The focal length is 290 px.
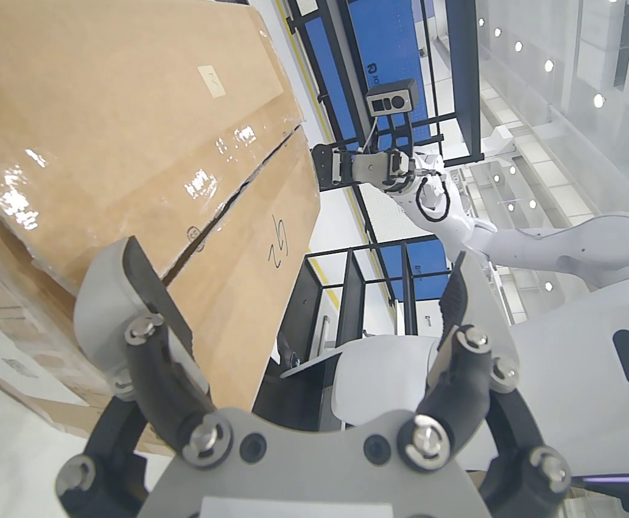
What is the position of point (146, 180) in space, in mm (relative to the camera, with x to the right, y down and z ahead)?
(-78, -36, 132)

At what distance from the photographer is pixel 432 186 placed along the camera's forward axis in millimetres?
443

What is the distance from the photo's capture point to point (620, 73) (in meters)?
3.163

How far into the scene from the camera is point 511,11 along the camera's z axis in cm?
432.6

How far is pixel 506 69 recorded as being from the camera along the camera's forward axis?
4822 millimetres

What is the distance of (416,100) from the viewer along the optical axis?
1.254ft

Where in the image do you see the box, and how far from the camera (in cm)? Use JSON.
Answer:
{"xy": [97, 117], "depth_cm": 11.3}

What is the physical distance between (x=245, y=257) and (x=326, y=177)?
246 millimetres

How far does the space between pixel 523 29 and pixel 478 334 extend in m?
6.533

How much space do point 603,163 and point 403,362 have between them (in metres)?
4.998

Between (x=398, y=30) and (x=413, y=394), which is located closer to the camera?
(x=413, y=394)

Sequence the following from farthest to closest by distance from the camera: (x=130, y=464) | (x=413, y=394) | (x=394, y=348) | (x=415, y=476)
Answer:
1. (x=394, y=348)
2. (x=413, y=394)
3. (x=130, y=464)
4. (x=415, y=476)

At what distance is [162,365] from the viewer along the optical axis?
7.3 centimetres

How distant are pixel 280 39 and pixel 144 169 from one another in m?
2.830

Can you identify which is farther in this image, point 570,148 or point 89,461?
point 570,148

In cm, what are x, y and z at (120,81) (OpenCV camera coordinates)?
(-8.8, -8.0, 12.4)

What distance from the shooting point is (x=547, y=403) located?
0.367 m

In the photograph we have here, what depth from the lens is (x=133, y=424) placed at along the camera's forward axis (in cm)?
8.0
